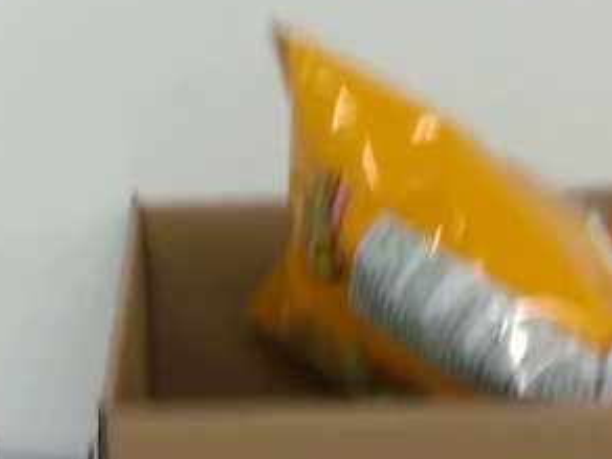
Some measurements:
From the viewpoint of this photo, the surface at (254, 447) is 37.0 cm away.
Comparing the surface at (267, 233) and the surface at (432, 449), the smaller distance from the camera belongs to the surface at (432, 449).
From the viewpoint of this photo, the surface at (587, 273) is 39.9 cm away.
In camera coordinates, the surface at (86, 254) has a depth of 60.2 cm.
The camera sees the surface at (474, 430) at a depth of 37.9 cm.
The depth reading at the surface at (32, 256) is 59.9 cm.
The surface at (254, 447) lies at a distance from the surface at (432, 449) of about 5.3 cm.
